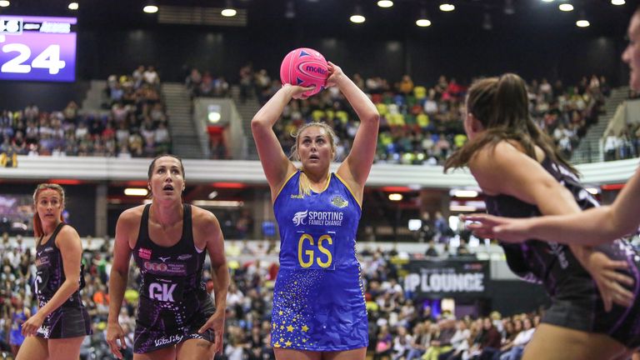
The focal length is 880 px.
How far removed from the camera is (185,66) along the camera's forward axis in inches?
1348

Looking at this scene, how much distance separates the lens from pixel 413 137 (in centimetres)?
2988

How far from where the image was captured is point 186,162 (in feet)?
92.7

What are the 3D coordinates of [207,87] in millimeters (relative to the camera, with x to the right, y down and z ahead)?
(-4149, -3414, 32188)

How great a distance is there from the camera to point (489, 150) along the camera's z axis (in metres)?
3.28

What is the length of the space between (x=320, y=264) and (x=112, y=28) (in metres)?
31.5

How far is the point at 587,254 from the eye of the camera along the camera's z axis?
10.2ft

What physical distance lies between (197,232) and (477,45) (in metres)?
32.3

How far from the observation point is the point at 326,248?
16.6ft

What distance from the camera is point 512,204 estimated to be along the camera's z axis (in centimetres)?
333

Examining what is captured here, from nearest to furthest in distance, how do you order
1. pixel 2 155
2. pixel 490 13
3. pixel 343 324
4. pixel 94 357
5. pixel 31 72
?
1. pixel 343 324
2. pixel 94 357
3. pixel 31 72
4. pixel 2 155
5. pixel 490 13

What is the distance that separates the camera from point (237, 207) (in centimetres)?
3070

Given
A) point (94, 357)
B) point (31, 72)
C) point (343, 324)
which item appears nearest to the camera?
point (343, 324)

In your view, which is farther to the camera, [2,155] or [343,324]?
[2,155]

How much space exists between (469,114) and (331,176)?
1837 millimetres

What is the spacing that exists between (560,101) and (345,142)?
8.90 meters

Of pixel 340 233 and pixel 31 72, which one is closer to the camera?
pixel 340 233

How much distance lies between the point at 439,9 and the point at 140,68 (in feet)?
35.3

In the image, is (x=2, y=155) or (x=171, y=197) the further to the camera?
(x=2, y=155)

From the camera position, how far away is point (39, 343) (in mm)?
6441

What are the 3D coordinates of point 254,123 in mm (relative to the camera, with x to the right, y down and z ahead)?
(-385, -331, 5156)

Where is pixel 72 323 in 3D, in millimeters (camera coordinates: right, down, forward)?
(-1833, 1067, 6500)

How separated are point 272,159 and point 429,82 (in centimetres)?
3170
